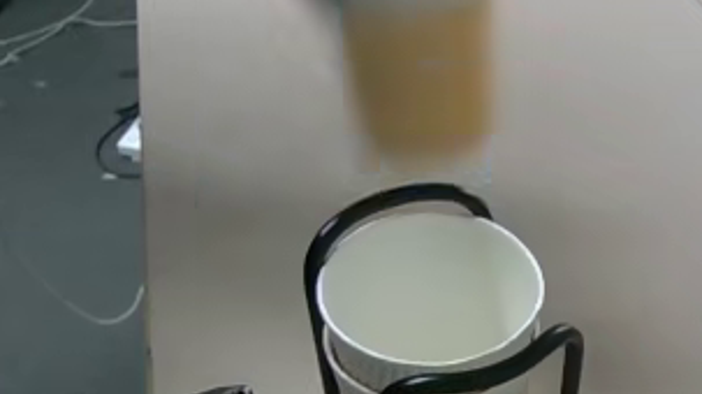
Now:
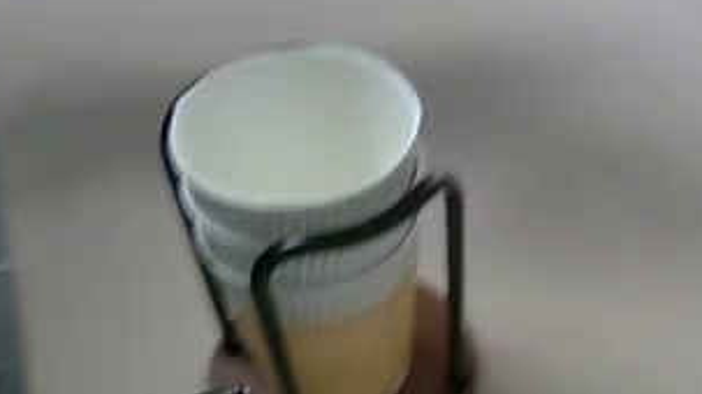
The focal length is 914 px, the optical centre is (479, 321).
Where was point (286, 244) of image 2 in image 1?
[411, 381]
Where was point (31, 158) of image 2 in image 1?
[182, 246]
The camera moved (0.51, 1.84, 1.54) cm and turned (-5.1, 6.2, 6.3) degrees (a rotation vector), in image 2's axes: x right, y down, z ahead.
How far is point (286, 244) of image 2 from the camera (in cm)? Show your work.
In image 1: (411, 381)
Lens distortion: small
With the camera's turn undone = (411, 381) rotated by (5.1, -6.2, -6.3) degrees = (313, 313)
Shift in y = 313 − 244 = 69 px
Pixels from centre = 313 − 321 = -8 px
Depth = (focal length × move down − pixels from centre × move ahead) / shift = (914 × 1.84 − (-8) × 1.54) / 69 = (1681.76 − (-12.32)) / 69 = 1694.08 / 69 = 24.6 cm
